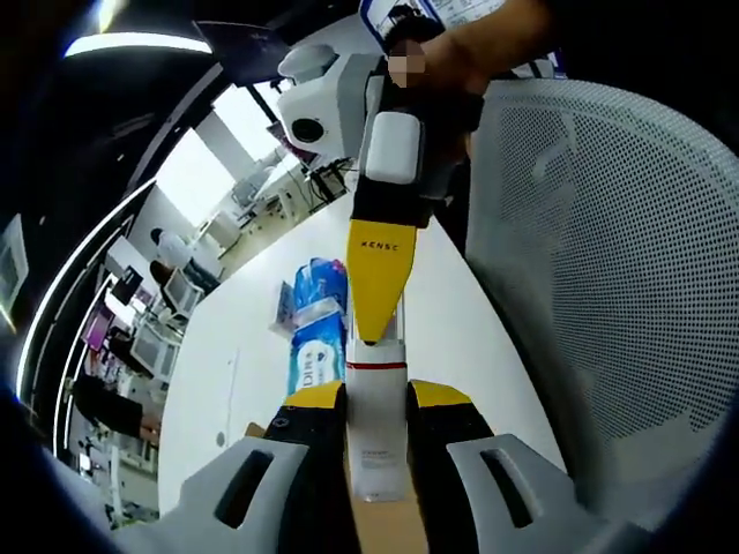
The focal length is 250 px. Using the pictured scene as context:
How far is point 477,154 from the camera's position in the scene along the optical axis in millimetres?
256

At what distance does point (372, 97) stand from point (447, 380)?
0.29 meters

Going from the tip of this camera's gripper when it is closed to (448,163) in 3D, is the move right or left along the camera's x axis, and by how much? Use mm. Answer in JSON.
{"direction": "right", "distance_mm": 38}

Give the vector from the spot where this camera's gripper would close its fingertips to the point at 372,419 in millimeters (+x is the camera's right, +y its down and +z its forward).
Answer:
(0, 15, -28)

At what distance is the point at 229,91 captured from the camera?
3142 millimetres

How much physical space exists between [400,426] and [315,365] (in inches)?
10.83

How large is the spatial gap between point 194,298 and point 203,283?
0.73m

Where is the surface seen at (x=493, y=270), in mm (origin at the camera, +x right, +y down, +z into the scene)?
(162, -6, 315)

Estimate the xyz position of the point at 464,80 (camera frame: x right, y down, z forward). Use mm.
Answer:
(61, -137, 122)

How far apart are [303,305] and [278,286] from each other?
0.11 m

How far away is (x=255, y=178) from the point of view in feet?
11.94

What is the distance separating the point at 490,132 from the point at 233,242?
203.71 inches

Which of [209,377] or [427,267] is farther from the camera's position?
[209,377]

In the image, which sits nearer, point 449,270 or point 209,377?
point 449,270

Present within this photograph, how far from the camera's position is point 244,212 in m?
4.11

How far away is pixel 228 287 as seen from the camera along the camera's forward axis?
2.801 ft

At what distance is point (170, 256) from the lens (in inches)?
98.86

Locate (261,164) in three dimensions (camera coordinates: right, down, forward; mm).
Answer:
(-2149, -2043, 3805)

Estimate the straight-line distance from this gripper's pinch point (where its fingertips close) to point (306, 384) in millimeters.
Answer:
250

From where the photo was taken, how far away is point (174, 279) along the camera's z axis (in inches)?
85.51

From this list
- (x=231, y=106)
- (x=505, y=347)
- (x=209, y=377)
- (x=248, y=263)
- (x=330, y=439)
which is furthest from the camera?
(x=231, y=106)

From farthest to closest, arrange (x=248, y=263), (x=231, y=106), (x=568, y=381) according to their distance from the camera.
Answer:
(x=231, y=106), (x=248, y=263), (x=568, y=381)

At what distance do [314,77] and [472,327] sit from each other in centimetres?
31.6

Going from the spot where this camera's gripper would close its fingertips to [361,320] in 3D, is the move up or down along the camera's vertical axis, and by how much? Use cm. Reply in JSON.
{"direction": "up", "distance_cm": 3.2}

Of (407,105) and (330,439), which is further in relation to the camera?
(407,105)

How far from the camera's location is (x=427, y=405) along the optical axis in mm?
84

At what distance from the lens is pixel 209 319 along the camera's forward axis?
0.79 m
